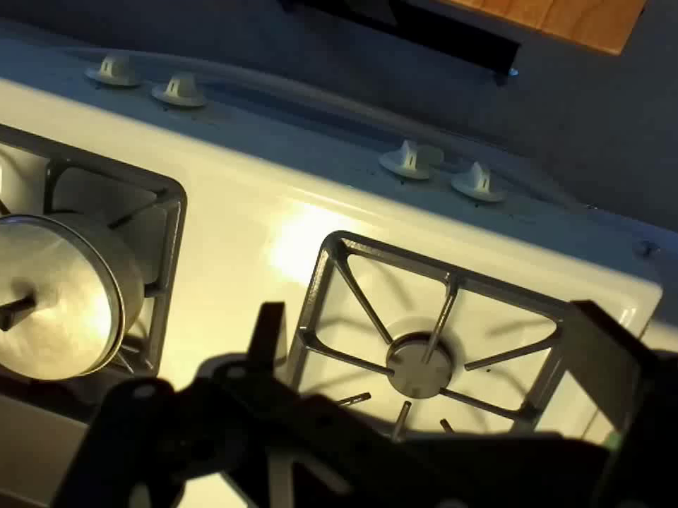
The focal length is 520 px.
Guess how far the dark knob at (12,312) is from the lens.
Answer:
About 17.0 in
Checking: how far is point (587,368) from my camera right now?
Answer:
About 5.8 in
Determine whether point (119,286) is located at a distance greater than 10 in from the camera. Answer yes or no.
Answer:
Yes
